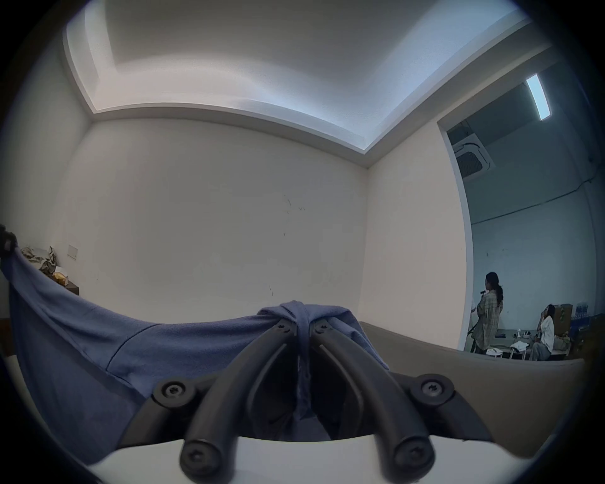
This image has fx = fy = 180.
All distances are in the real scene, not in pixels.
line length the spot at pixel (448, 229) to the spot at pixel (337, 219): 0.842 m
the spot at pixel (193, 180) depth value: 1.101 m
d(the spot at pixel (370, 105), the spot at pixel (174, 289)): 2.186 m
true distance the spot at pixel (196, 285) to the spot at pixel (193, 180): 0.742 m
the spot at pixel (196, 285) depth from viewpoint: 1.005 m
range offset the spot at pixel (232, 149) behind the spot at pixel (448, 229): 0.524 m
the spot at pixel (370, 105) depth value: 1.279 m
